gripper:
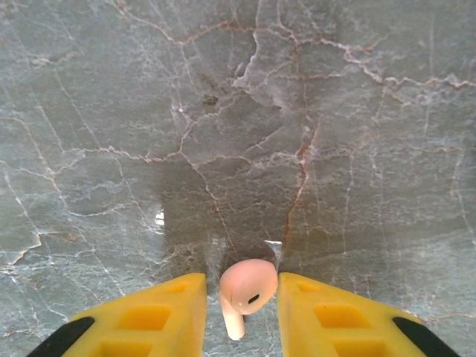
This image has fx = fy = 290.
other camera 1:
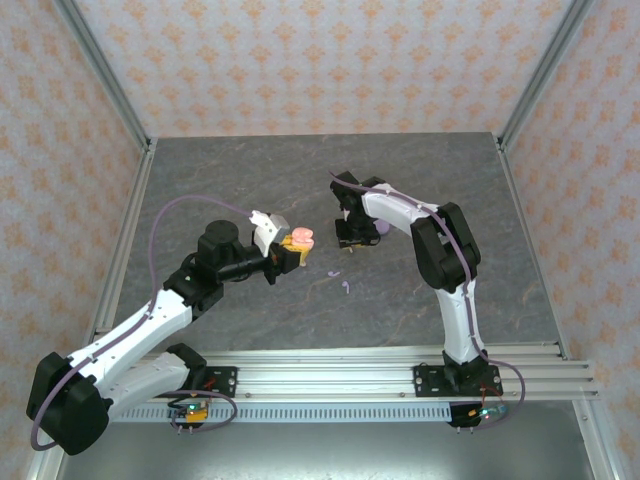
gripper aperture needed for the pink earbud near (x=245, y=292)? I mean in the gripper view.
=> 1.5 cm.
